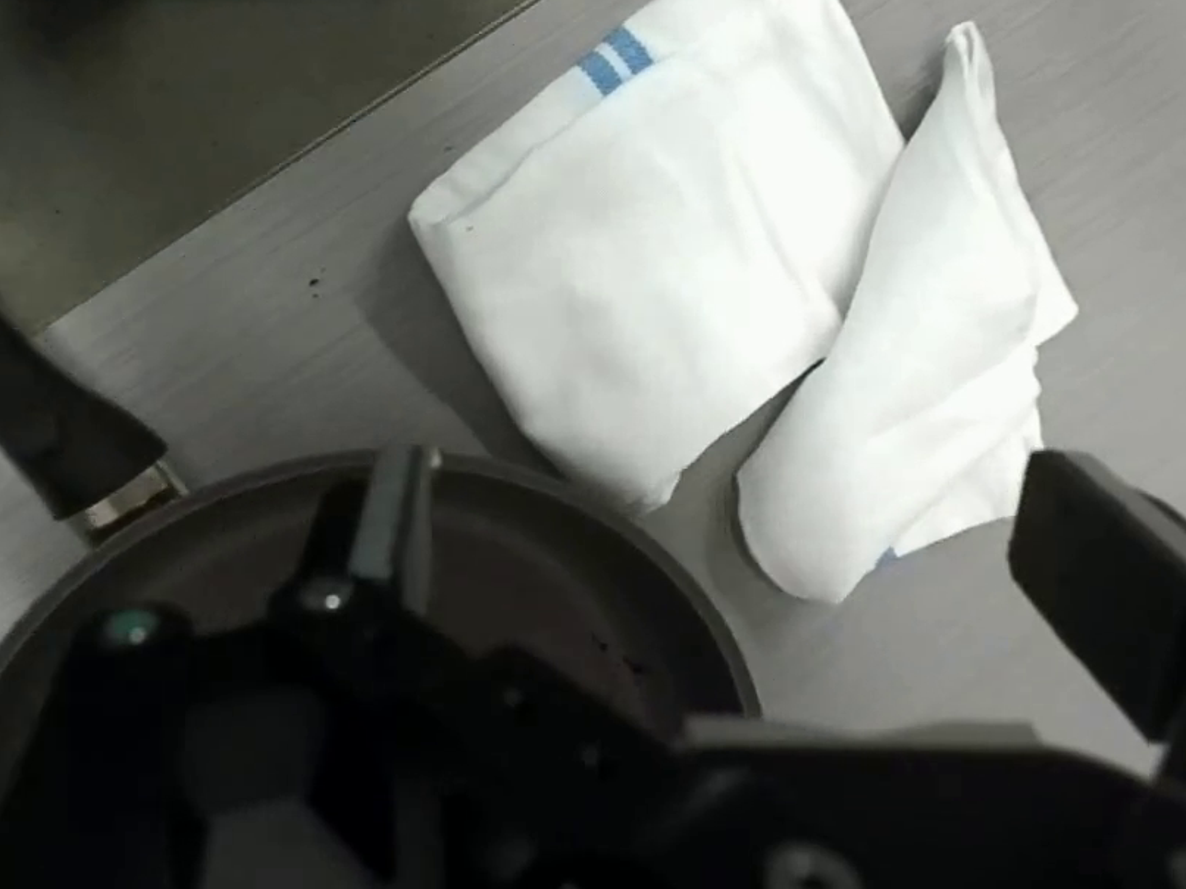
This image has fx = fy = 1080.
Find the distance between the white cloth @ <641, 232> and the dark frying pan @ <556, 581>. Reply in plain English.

Straight-line distance, the white cloth @ <641, 232> to the dark frying pan @ <556, 581>: 152 millimetres.

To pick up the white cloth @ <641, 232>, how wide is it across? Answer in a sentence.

The physical width of the white cloth @ <641, 232> comes out to 199 millimetres.

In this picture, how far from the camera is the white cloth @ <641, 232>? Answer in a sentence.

Judging by eye, the white cloth @ <641, 232> is 428 millimetres from the camera.

